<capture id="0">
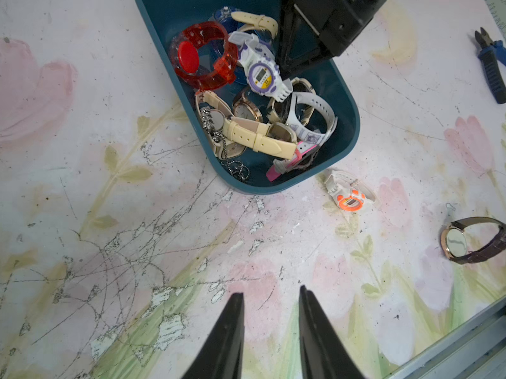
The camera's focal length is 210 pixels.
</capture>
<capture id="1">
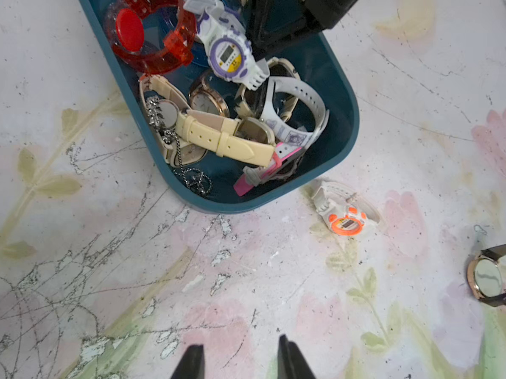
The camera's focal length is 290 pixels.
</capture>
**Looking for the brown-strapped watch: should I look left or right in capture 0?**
Right.

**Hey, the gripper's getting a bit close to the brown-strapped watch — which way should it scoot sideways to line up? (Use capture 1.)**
Right.

